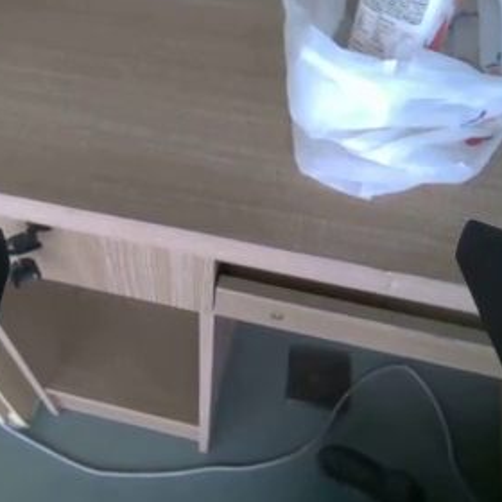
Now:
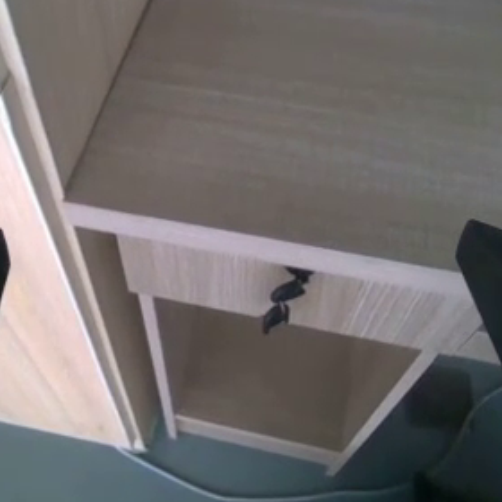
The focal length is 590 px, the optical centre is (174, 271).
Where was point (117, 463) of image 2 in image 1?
[2, 440]
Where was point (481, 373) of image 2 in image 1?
[356, 353]
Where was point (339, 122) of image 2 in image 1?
[83, 88]
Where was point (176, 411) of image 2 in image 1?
[47, 385]
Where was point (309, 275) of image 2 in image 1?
[42, 228]
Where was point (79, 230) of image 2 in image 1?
out of view
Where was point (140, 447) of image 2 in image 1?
[20, 422]
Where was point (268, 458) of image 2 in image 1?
[146, 434]
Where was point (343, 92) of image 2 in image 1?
[96, 61]
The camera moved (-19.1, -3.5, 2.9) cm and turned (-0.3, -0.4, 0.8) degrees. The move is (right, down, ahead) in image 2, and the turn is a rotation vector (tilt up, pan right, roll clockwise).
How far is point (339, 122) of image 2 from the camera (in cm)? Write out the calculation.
In image 1: (83, 88)
Lens distortion: small
Without the rotation = (83, 88) rotated by (0.3, 0.4, -0.8) degrees = (84, 86)
Shift in x = 84 - 339 = -255 px
Pixels from centre = 84 - 174 = -90 px
Depth = (focal length × move right - pixels from centre × move ahead) / shift = (590 × (-19.1) - (-90) × 2.9) / (-255) = (-11269 - (-261)) / (-255) = -11008 / (-255) = 43.2 cm
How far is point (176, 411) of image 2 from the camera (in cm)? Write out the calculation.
In image 1: (47, 385)
Lens distortion: small
Without the rotation = (47, 385) rotated by (0.3, 0.4, -0.8) degrees = (53, 383)
Shift in x = 53 - 176 = -123 px
Pixels from centre = 53 - 174 = -121 px
Depth = (focal length × move right - pixels from centre × move ahead) / shift = (590 × (-19.1) - (-121) × 2.9) / (-123) = (-11269 - (-350.9)) / (-123) = -10918.1 / (-123) = 88.8 cm
